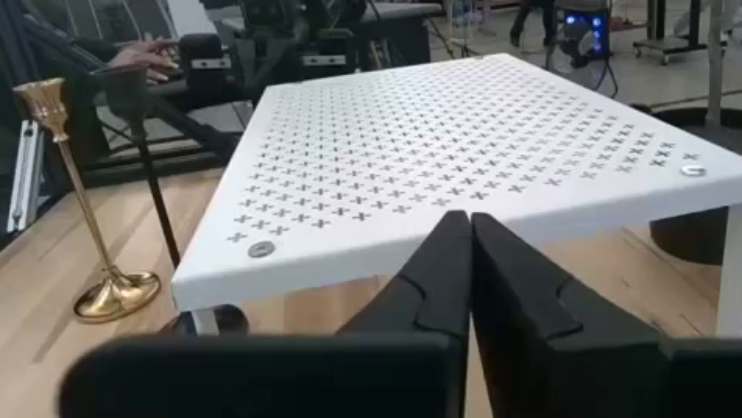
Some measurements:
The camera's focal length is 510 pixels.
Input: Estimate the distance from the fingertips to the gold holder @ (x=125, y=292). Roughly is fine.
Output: 43 cm
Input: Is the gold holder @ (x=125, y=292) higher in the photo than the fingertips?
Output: no
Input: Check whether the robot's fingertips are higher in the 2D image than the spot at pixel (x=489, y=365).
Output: yes
